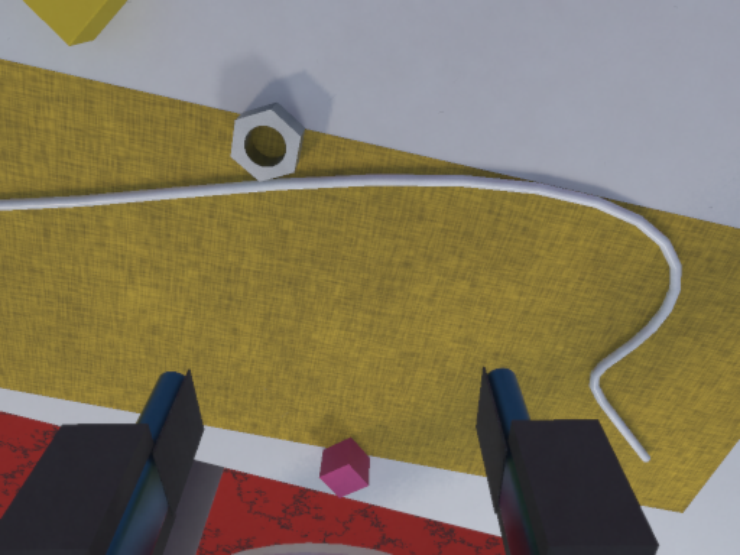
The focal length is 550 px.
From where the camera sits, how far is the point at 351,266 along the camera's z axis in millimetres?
320

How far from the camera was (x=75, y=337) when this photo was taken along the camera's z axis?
0.352m

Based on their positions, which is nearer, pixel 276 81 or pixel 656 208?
pixel 276 81

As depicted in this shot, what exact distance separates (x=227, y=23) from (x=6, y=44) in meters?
0.109

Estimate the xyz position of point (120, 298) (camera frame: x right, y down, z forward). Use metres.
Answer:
(-0.152, 0.013, 0.336)

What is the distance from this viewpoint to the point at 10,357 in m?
0.361

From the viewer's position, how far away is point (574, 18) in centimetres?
25.4

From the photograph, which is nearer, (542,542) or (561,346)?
(542,542)

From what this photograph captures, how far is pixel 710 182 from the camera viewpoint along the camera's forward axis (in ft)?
0.950

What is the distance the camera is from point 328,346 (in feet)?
1.144

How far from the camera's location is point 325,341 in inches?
13.67

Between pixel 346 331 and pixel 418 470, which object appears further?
pixel 418 470

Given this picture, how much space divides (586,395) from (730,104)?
0.189 m

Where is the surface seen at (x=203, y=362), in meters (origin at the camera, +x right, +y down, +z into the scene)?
(-0.109, 0.055, 0.358)

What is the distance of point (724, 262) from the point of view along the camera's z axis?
1.022 ft

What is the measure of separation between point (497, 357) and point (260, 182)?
181 millimetres

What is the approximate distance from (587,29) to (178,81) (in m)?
0.197

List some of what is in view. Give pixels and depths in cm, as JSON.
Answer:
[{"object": "nut", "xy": [253, 155], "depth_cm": 28.0}, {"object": "cube", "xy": [344, 467], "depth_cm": 36.7}]
